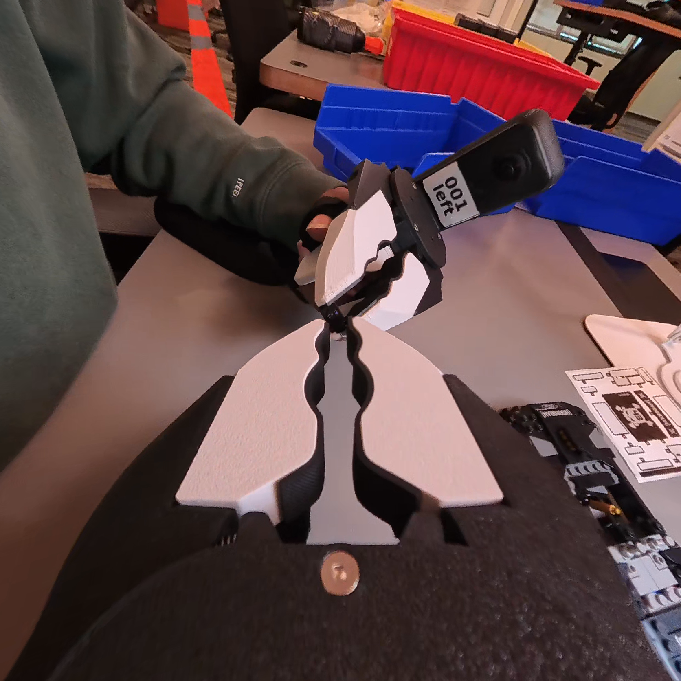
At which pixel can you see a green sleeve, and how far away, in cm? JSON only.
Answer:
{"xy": [186, 164], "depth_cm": 30.5}

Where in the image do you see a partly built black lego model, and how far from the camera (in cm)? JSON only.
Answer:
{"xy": [626, 515], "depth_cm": 22.6}

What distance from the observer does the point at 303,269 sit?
191 millimetres

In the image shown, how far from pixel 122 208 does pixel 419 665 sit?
508 millimetres

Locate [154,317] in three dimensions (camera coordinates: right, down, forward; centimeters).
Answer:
(-15.1, -1.9, 26.6)

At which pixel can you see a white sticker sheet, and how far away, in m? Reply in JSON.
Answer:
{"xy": [643, 422], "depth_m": 0.299}

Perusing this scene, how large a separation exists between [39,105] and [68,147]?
2.4 centimetres

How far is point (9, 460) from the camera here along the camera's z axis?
0.597 ft

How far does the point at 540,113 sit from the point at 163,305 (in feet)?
0.96

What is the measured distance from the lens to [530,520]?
0.196ft

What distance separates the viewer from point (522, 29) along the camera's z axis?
346.3 centimetres

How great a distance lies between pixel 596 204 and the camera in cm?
54.6

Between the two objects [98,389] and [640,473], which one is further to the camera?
[640,473]

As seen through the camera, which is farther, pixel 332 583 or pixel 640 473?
pixel 640 473

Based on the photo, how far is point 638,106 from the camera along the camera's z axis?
471.7 centimetres

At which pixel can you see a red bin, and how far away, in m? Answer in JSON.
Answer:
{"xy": [478, 67], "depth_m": 0.643}

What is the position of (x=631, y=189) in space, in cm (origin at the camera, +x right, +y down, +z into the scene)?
(45.7, -23.8, 51.9)

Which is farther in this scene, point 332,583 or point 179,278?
point 179,278

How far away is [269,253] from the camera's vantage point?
0.32 metres

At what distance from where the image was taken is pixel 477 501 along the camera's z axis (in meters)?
0.06

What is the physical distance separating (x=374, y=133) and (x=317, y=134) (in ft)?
0.36
